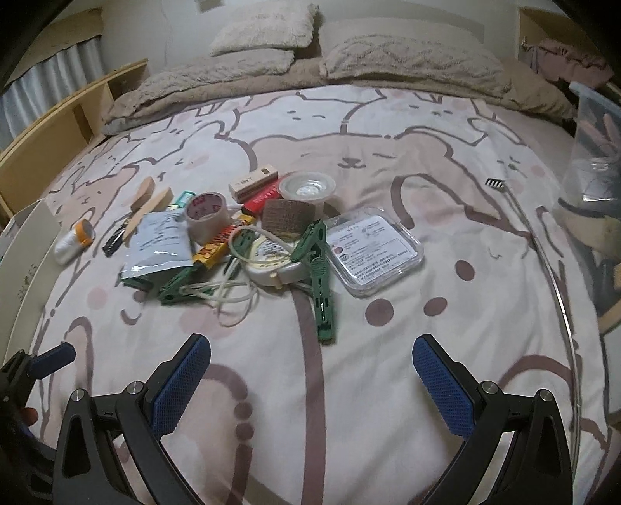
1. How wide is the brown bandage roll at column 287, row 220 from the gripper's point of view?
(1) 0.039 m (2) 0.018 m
1
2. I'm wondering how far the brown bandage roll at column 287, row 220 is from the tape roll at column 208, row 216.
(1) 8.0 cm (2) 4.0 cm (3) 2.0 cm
1
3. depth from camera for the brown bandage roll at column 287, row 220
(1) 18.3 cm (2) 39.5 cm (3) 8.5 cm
1
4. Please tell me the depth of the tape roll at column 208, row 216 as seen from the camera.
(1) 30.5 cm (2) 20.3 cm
2
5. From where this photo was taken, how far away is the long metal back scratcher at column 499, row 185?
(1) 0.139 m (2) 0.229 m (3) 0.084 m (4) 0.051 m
2
